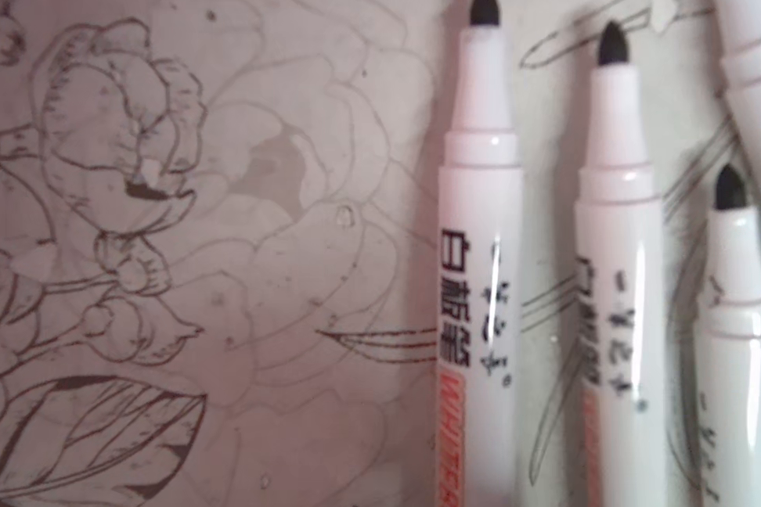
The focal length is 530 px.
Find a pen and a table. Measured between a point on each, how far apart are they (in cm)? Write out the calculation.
Pen: at (474, 310), depth ≈ 8.4 cm
Table: at (48, 195), depth ≈ 8.8 cm
Difference across the image ≈ 7.3 cm
Depth difference = 8.8 − 8.4 = 0.4 cm
Total distance = √(difference across the image² + depth difference²) = √(7.3² + 0.4²) = 7.3 cm
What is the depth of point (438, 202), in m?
0.09
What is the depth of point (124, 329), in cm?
9.3
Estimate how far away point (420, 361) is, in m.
0.10
